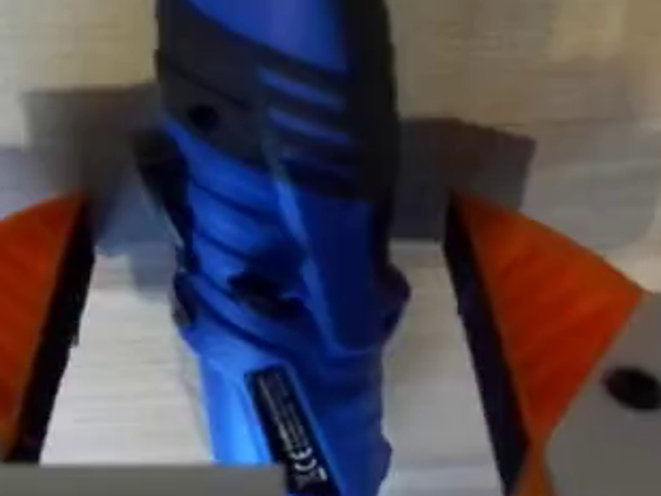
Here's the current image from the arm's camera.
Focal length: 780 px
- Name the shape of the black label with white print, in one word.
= Rectangular
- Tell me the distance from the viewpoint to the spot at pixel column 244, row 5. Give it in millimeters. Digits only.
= 132
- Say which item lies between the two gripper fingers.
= The blue and black tool.
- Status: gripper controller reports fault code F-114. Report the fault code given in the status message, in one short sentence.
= The fault code is F-114.
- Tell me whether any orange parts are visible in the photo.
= Yes, there are.
